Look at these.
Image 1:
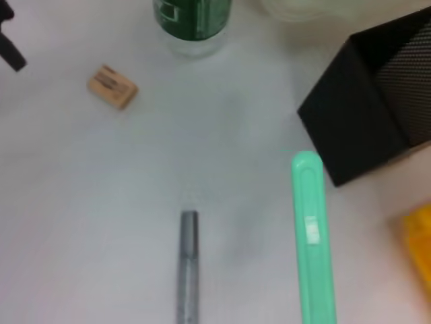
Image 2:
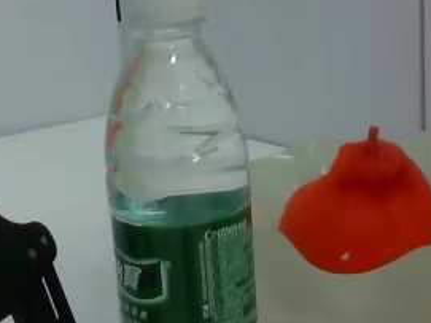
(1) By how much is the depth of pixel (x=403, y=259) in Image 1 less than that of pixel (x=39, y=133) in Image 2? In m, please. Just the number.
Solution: 0.653
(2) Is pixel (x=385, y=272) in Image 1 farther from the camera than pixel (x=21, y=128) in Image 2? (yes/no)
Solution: No
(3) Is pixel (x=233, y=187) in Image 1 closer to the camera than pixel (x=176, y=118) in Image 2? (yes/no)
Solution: Yes
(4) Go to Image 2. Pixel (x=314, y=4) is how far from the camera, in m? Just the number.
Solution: 0.771
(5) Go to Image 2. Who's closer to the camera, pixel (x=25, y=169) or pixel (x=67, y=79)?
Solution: pixel (x=25, y=169)
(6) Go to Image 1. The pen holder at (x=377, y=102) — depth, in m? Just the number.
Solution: 0.226
